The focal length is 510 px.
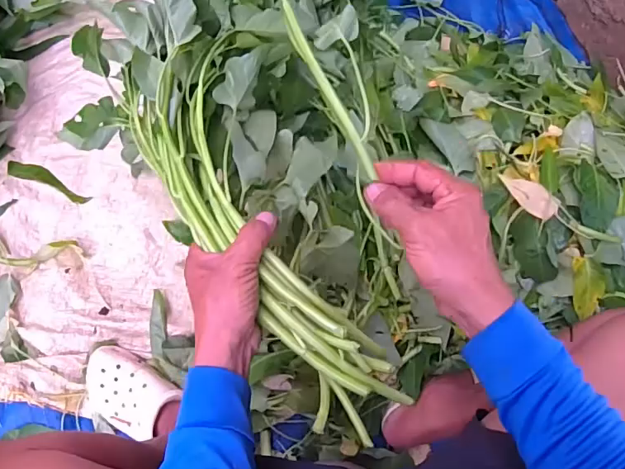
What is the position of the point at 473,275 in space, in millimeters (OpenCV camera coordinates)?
(119, 28, 364)

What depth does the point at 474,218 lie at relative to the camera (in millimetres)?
380

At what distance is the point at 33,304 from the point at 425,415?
61.2 centimetres

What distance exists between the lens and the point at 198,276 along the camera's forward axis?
472 millimetres

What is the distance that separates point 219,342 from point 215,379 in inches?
1.33

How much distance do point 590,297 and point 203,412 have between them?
532 mm

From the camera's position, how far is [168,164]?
51.2 centimetres

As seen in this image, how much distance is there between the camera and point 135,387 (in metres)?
0.67

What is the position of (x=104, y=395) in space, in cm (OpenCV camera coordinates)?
(-30.9, 22.6, 67.6)

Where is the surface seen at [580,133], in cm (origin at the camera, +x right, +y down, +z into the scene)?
(40.6, -17.0, 69.8)

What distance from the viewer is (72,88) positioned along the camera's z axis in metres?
0.84

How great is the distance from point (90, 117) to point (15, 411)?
0.46 metres

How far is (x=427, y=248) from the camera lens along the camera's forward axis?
37.7cm

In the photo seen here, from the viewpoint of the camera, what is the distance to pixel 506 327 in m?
0.36

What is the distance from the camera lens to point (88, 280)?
741mm

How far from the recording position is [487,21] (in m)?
0.97

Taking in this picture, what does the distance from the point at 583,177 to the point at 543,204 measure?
0.08 meters
